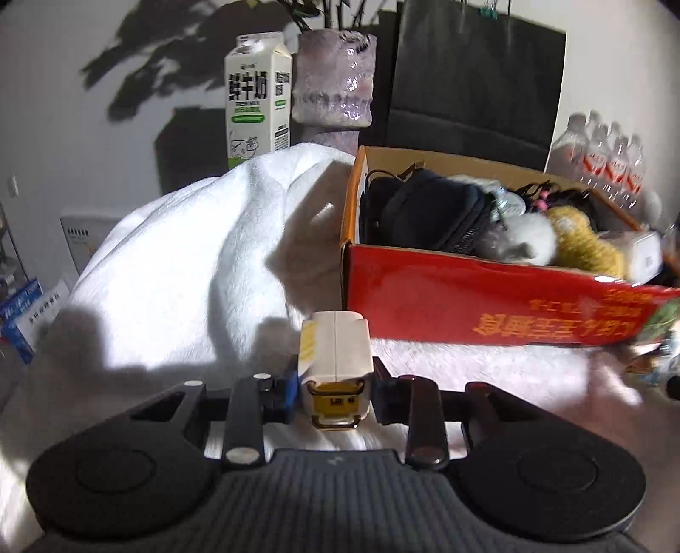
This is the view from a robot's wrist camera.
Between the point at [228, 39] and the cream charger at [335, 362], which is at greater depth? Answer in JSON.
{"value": "point at [228, 39]"}
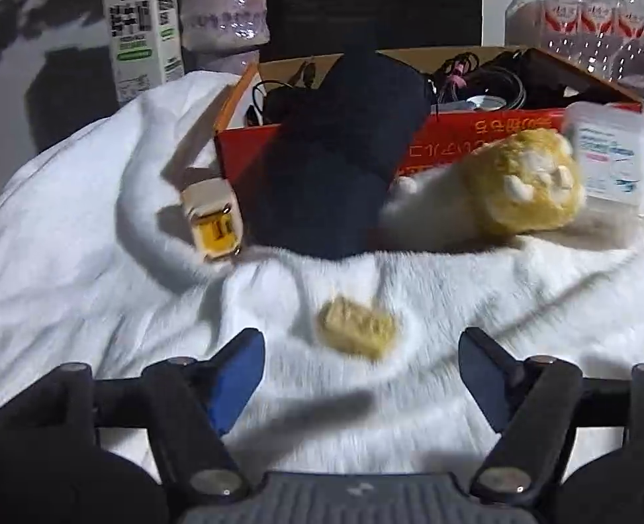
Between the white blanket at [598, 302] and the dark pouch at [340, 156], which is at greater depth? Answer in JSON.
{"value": "dark pouch"}
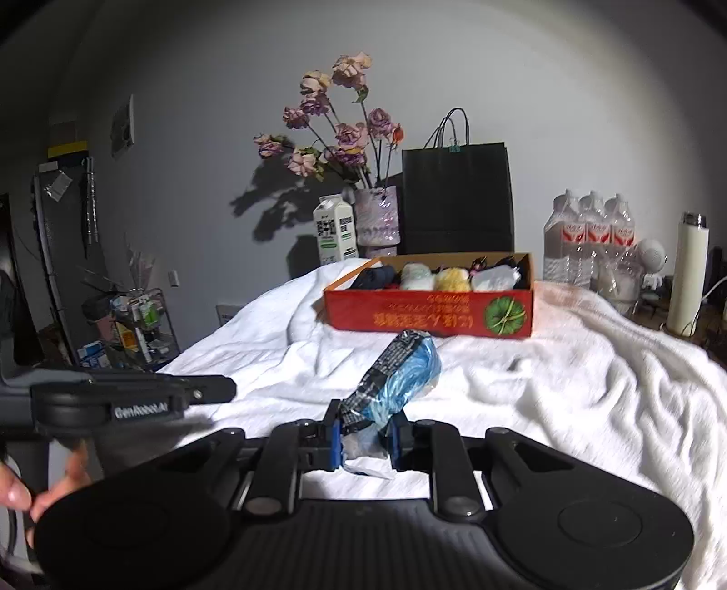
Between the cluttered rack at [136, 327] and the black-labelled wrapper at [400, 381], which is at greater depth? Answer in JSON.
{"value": "cluttered rack"}
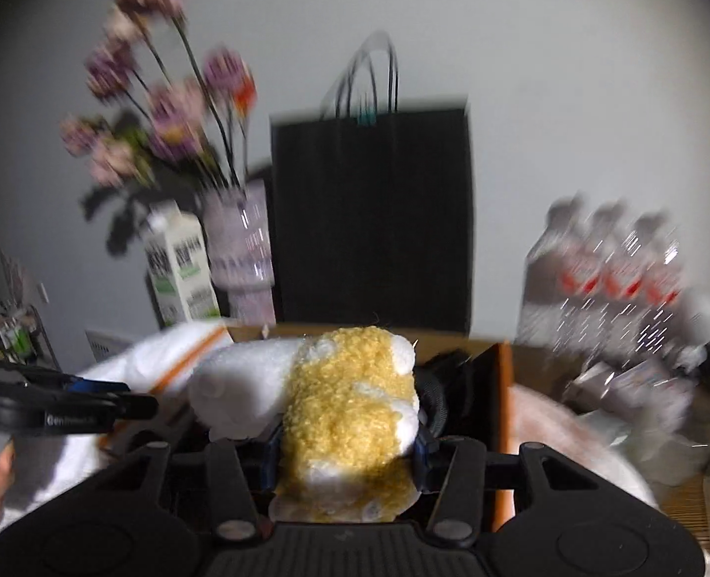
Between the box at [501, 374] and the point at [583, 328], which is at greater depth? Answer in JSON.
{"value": "point at [583, 328]"}
